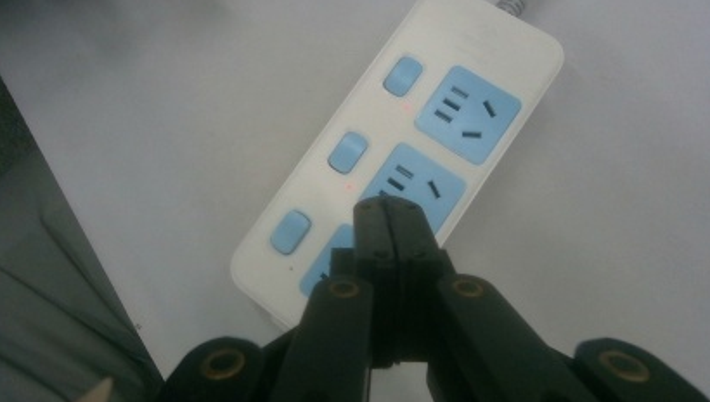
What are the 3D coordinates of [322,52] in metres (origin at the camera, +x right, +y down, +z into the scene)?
(-0.017, -0.080, 0.203)

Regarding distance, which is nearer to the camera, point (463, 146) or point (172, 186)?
point (463, 146)

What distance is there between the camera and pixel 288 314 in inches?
6.07

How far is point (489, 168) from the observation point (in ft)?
0.510

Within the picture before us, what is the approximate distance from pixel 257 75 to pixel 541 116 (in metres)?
0.148

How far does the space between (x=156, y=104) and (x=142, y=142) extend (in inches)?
0.89

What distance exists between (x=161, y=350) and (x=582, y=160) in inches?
8.91

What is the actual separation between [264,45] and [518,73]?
0.132 m

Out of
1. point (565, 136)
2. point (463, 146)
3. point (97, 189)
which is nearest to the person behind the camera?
point (463, 146)

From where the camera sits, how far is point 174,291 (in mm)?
191

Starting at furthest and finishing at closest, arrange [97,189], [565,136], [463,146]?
[97,189], [565,136], [463,146]

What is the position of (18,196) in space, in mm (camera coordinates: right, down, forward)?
(-225, -3, 247)

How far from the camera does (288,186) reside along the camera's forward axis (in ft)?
0.535

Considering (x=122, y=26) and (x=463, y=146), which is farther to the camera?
(x=122, y=26)

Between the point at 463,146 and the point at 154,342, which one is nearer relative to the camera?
the point at 463,146

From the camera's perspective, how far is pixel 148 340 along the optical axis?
0.617ft

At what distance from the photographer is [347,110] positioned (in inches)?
6.53

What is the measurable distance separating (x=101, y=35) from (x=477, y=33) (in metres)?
0.210

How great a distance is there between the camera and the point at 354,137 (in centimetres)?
16.3

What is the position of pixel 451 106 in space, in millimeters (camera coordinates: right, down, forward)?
(41, -40, 161)

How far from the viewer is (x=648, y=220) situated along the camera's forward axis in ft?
0.568

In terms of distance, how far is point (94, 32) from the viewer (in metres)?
0.218

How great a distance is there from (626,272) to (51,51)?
33.0 centimetres
